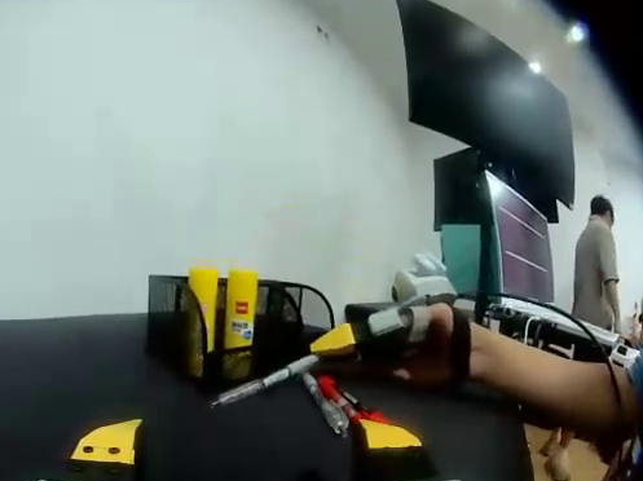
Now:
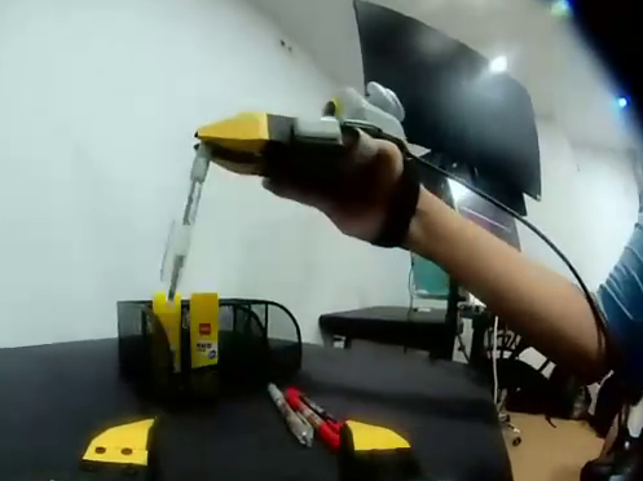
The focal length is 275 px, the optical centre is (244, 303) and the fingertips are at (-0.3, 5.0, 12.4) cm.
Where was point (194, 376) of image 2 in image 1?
[227, 357]
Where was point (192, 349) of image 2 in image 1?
[226, 328]
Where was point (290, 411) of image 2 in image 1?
[324, 400]
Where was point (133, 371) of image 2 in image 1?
[162, 348]
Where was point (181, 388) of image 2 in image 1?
[212, 369]
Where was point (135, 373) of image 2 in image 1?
[164, 350]
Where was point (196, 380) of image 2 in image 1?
[228, 361]
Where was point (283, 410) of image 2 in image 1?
[317, 398]
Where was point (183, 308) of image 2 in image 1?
[219, 285]
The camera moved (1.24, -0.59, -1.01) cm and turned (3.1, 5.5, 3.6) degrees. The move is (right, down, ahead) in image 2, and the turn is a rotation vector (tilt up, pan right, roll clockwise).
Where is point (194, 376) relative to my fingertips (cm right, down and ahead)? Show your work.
Match in image 1: (227, 357)
Lens distortion: too large to triangulate
Estimated depth ≈ 26.6 cm
Right of the camera ≈ -5.0 cm
Down from the camera ≈ 7.4 cm
From the fingertips = (right, down, depth) − fingertips = (-5.0, 7.4, 26.6) − (-0.3, 5.0, 12.4) = (-4.7, 2.4, 14.2) cm
Between the fingers? no
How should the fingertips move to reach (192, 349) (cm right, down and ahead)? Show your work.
Match in image 1: (226, 328)
Lens distortion: small
With the camera's turn undone = (226, 328) rotated by (-3.1, -5.5, -3.6) degrees = (201, 345)
Disparity in x = 201 − 192 = 9 px, too small to triangulate
Estimated depth ≈ 27.9 cm
Right of the camera ≈ -5.4 cm
Down from the camera ≈ 4.8 cm
From the fingertips = (right, down, depth) − fingertips = (-5.4, 4.8, 27.9) − (-0.3, 5.0, 12.4) = (-5.1, -0.2, 15.5) cm
Between the fingers? no
